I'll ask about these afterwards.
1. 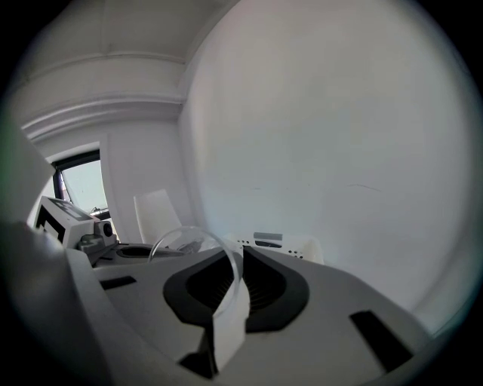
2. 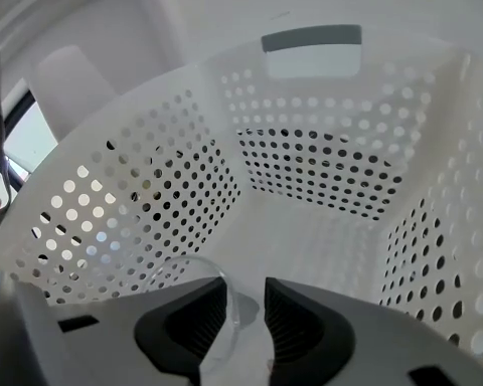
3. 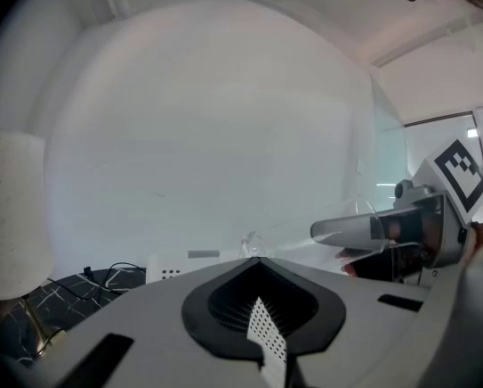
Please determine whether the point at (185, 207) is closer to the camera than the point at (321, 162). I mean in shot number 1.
No
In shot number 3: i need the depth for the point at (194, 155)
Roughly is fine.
Approximately 490 mm
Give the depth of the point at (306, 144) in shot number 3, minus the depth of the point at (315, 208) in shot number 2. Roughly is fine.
322 mm
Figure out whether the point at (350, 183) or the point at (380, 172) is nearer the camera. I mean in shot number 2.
The point at (380, 172)
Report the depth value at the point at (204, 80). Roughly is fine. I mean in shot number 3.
Approximately 472 mm
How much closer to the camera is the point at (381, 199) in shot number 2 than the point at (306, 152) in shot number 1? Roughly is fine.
183 mm
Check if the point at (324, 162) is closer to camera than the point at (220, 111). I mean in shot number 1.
Yes
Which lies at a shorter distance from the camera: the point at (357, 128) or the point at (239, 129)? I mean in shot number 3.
The point at (239, 129)
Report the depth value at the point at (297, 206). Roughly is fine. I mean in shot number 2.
Approximately 280 mm
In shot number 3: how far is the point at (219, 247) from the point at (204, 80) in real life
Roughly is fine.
Approximately 706 mm
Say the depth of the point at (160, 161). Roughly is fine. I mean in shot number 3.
Approximately 466 mm
